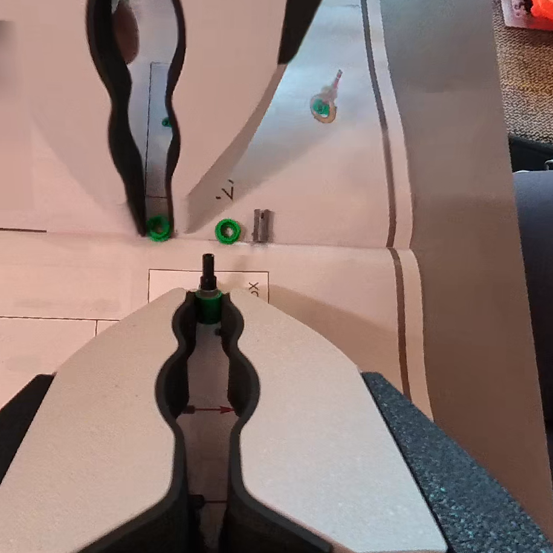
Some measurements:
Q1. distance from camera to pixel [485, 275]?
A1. Around 17.1 cm.

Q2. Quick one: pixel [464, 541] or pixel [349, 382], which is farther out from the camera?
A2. Pixel [349, 382].

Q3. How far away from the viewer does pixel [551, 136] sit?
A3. Around 119.0 cm.

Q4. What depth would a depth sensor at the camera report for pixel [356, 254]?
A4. Around 16.3 cm.

